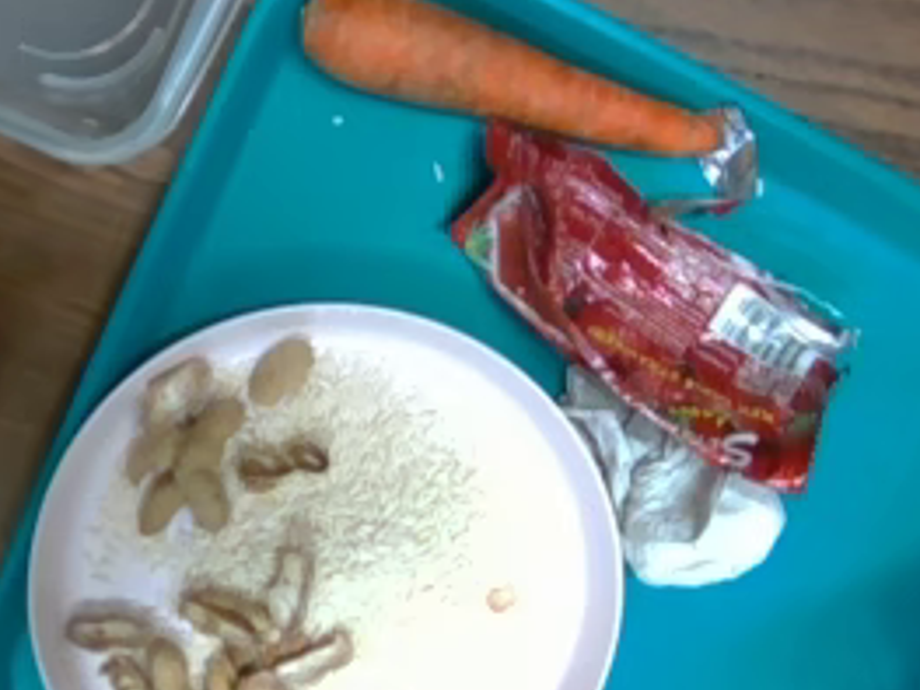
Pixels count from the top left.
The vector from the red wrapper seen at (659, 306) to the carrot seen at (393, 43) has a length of 11.2 cm.
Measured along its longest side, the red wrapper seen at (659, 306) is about 12.3 cm.
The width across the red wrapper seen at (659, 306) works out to 5.3 cm.
